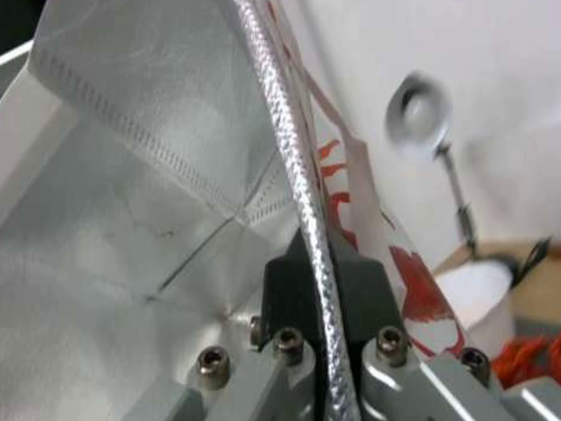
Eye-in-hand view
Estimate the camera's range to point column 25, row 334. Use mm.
The camera is 236 millimeters from point column 25, row 334.
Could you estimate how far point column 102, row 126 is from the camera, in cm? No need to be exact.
Estimated at 23 centimeters.
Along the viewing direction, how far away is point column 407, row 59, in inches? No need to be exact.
About 41 inches from the camera.
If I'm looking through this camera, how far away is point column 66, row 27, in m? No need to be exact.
About 0.20 meters.
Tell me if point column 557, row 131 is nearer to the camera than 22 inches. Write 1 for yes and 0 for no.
0
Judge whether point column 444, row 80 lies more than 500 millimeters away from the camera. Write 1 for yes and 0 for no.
1
